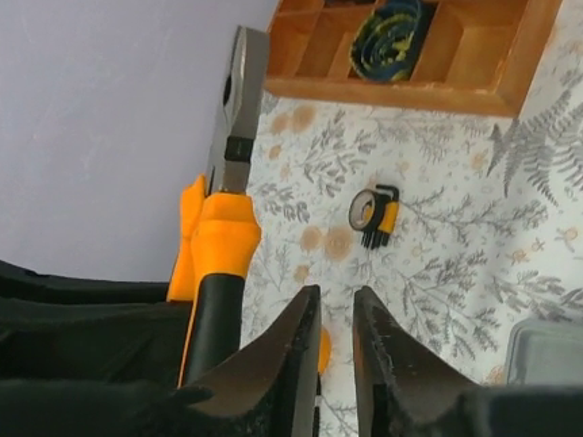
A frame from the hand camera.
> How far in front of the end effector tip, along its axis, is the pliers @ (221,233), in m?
0.03 meters
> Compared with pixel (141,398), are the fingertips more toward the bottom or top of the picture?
top
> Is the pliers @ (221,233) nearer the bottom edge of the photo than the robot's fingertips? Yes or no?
no
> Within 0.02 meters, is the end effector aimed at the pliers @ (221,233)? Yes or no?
no
